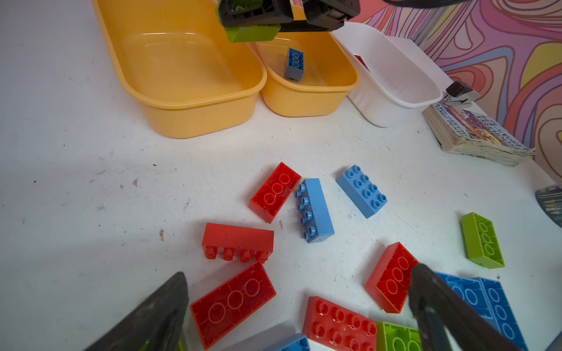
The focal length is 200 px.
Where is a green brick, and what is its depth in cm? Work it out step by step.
Position in the image: (481, 239)
Endpoints: (465, 246), (496, 237)
Size in the image = √((496 − 465)² + (246 − 237)²) = 32 px
Actual size ≈ 4.7 cm
Depth = focal length × actual size / size in the image = 200 × 4.7 / 32 = 29.4 cm
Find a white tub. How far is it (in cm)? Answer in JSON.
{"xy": [397, 76], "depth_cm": 44.3}
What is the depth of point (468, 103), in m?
0.51
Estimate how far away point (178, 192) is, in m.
0.22
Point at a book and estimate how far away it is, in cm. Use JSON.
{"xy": [469, 133], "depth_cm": 39.3}
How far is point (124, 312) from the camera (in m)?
0.16
